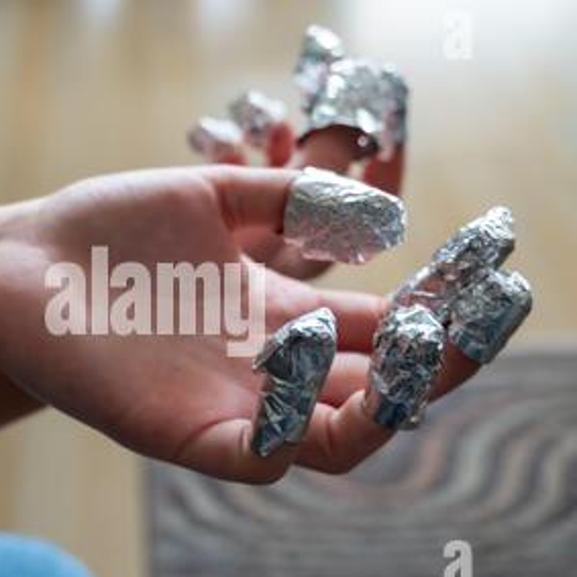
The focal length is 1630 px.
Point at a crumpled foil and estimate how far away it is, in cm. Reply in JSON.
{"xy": [292, 378], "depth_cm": 46.9}
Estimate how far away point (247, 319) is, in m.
0.534
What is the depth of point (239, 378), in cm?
51.9
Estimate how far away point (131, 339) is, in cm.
52.5
